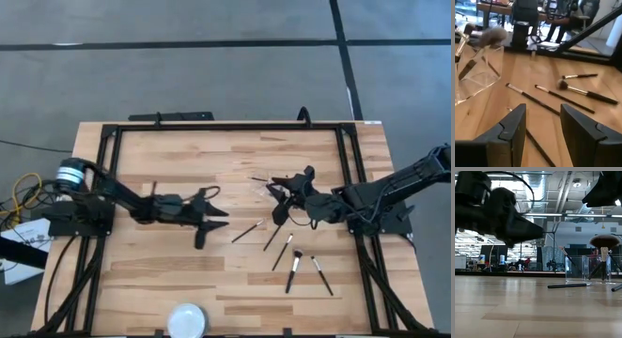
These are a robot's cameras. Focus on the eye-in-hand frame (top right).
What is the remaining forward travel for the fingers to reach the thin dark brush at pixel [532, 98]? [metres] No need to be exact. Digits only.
0.18
